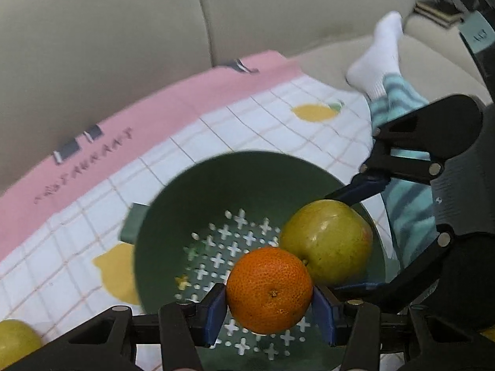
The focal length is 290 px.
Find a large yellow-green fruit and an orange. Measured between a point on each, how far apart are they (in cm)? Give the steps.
Large yellow-green fruit: at (326, 233), depth ≈ 17.4 cm
Orange: at (270, 285), depth ≈ 13.2 cm
Gap in the image plane ≈ 4.0 cm
Depth gap = 17.4 - 13.2 = 4.2 cm
Total distance = √(gap in the image plane² + depth gap²) = √(4.0² + 4.2²) = 5.8 cm
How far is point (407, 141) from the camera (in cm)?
16.1
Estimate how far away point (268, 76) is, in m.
0.441
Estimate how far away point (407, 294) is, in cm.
13.2
